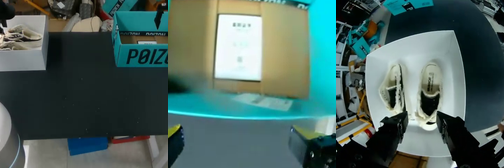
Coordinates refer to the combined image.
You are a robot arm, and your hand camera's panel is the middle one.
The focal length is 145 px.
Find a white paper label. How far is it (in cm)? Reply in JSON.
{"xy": [238, 46], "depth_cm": 34.8}
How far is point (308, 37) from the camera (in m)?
0.345
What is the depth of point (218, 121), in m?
0.351
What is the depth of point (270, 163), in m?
0.354
